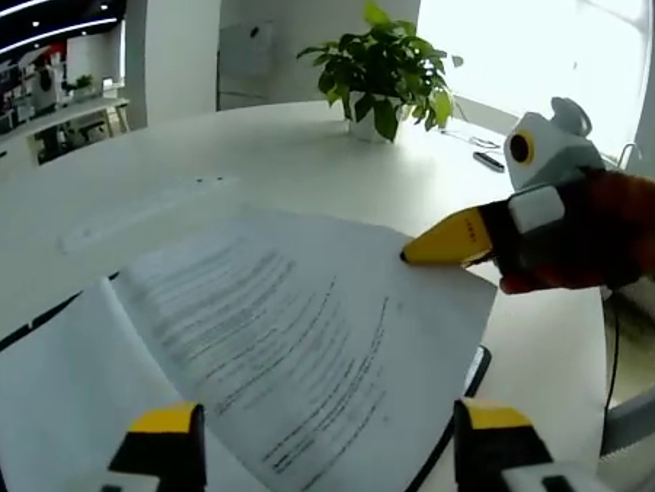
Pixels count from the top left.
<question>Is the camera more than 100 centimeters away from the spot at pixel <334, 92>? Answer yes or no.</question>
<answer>No</answer>
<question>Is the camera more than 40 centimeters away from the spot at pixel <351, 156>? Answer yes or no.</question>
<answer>Yes</answer>
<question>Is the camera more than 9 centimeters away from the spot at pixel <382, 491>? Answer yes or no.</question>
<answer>Yes</answer>
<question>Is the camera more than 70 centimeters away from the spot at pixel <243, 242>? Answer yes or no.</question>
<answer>No</answer>
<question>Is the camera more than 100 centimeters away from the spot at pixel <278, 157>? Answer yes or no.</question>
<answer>No</answer>
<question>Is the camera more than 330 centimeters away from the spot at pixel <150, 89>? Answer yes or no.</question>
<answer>No</answer>
